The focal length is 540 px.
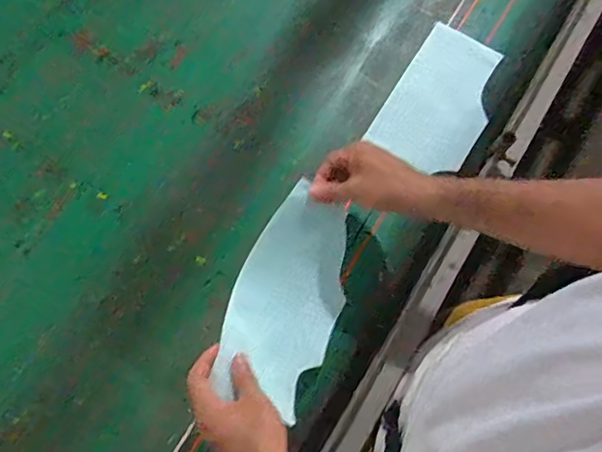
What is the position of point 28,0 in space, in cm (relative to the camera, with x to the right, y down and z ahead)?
(-42.0, -34.8, 83.2)

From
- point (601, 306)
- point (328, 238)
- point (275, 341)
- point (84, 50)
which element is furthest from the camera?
point (84, 50)

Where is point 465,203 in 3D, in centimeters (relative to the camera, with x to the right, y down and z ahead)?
(16.8, -2.3, 55.2)

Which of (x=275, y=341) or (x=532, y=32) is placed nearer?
(x=275, y=341)

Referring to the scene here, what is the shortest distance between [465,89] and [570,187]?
11.68 inches

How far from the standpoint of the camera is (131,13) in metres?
0.778

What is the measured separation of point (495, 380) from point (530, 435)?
82 millimetres

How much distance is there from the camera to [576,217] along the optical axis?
19.93 inches

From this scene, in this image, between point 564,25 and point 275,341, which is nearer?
point 275,341

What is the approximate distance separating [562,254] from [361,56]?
0.416m

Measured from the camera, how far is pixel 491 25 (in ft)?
3.295

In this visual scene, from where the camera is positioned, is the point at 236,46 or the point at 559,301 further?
the point at 236,46

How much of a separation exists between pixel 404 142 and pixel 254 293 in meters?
0.327

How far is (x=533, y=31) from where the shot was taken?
101.5 centimetres

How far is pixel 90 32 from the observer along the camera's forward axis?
0.765 metres

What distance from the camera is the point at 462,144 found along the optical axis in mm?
762

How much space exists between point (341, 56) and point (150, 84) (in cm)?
27.8

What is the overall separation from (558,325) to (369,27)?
55.5 centimetres

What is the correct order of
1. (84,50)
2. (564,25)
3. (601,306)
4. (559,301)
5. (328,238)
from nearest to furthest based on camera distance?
1. (601,306)
2. (559,301)
3. (328,238)
4. (84,50)
5. (564,25)

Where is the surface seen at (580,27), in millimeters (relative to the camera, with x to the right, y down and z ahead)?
(531, -376, 1023)

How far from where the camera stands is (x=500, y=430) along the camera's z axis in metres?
0.360

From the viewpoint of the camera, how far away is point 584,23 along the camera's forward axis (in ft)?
3.317

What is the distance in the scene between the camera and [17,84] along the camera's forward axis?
2.525 ft
